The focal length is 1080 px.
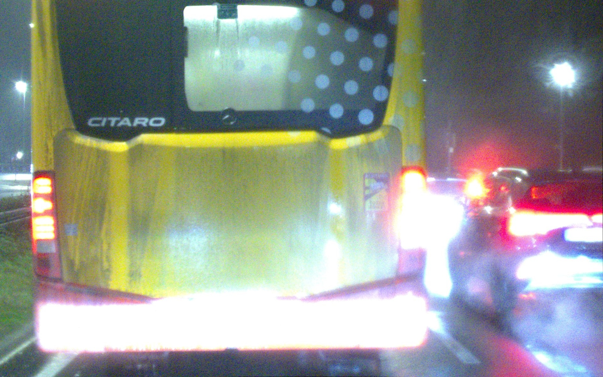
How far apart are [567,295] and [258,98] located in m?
5.02

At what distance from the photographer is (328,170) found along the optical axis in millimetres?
6521

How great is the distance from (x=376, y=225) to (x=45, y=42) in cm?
229

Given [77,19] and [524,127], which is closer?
[77,19]

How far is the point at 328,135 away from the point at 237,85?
631mm

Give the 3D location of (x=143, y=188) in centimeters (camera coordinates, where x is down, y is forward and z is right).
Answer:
(2, 650, -94)

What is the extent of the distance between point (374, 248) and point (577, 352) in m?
3.55

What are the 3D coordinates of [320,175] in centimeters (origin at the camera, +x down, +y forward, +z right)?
(-5, 653, 13)

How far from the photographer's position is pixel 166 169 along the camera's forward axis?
6495mm

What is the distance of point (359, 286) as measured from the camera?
6555 millimetres

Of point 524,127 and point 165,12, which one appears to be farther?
point 524,127

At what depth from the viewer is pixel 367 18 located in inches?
258

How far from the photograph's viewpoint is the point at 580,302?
9631 mm

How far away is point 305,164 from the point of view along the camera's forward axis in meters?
6.54

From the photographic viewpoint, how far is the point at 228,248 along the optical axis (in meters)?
6.51

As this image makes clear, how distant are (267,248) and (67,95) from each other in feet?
4.99

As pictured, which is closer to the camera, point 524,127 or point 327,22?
point 327,22

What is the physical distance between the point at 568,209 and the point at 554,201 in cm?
18

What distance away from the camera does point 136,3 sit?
6463 mm

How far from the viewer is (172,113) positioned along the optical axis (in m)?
6.47

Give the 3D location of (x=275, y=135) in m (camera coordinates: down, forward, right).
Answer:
(-0.30, 6.58, -0.15)
